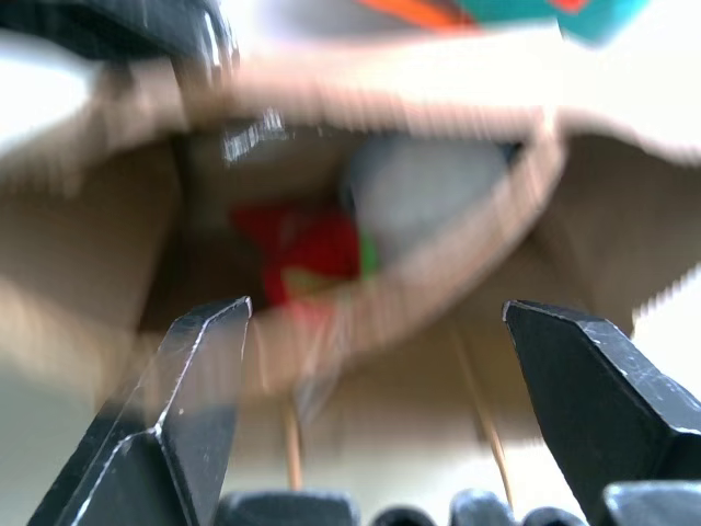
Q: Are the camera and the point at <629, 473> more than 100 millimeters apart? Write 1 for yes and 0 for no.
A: 0
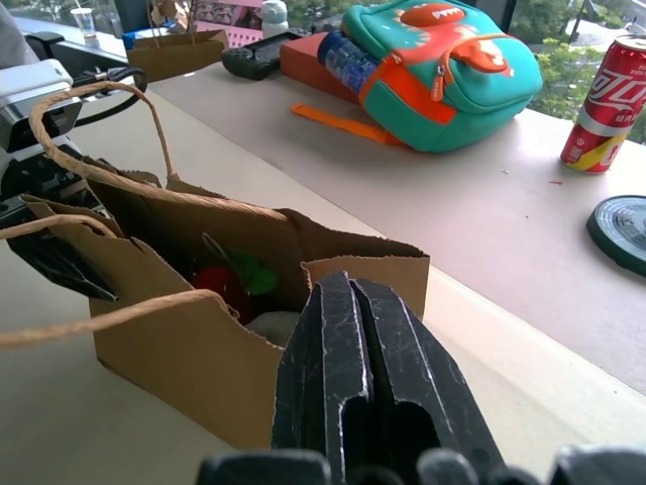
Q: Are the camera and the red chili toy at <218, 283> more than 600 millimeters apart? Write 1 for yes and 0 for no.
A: 0
